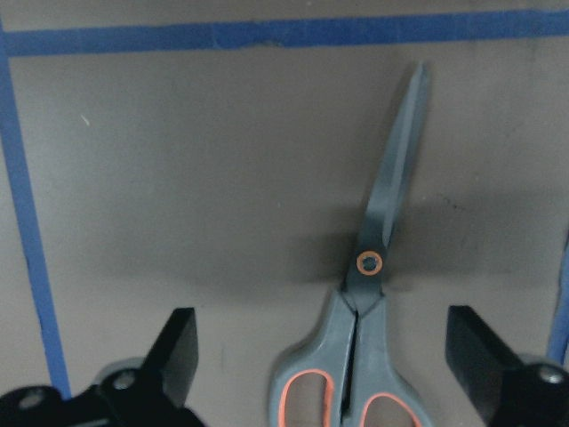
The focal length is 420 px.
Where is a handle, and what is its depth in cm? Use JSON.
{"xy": [324, 355], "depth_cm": 20.6}
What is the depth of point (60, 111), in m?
0.19
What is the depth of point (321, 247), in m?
0.20
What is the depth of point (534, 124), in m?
0.17
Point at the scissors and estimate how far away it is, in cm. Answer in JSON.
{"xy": [347, 353], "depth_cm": 20.4}
